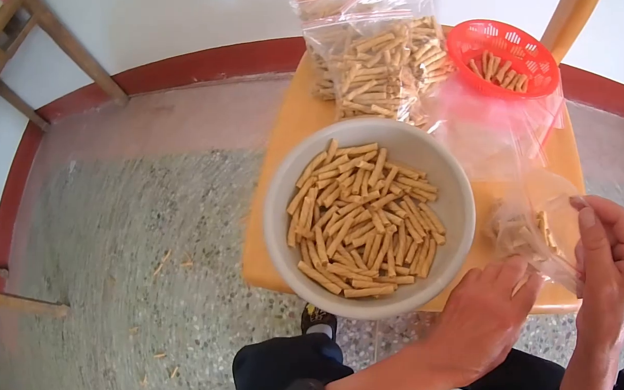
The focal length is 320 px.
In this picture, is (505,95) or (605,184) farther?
(605,184)

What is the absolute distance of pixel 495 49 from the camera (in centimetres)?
38.8

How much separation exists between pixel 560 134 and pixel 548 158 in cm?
5.1

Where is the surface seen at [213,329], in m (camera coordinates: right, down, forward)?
(-0.269, 0.334, 0.745)

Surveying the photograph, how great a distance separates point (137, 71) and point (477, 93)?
1.20 metres

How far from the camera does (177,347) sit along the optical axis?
738mm

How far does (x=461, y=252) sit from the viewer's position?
245 mm

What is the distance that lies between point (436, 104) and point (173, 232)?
0.78 metres

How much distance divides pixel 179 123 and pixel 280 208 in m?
0.85

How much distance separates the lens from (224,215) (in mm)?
856

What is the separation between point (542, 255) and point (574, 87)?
0.93 meters

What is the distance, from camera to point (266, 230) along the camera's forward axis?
11.31 inches

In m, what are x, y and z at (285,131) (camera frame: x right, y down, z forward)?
(-0.036, -0.083, 0.411)

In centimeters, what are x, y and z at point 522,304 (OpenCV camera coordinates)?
(16.0, 8.3, 19.4)

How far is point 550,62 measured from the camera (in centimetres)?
32.5

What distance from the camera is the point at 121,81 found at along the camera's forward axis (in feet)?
3.56

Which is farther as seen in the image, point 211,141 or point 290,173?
point 211,141

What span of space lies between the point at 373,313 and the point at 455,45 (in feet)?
1.17

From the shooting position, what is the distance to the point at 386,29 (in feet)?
1.11

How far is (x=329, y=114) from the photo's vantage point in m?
0.41
